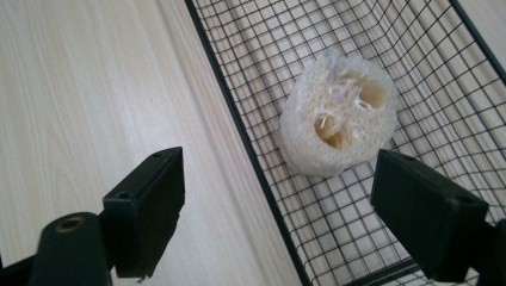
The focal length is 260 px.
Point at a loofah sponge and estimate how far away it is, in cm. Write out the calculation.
Pixel: (339, 112)
Edge pixels: (311, 174), (367, 62)
Span in pixels = √((367 − 311)² + (174 − 62)²) = 125 px
Physical span ≈ 7.1 cm
Depth = focal length × physical span ÷ span in pixels = 260 × 7.1 ÷ 125 = 14.8 cm
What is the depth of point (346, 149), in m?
0.140
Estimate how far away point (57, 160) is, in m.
0.238
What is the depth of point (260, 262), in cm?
20.7
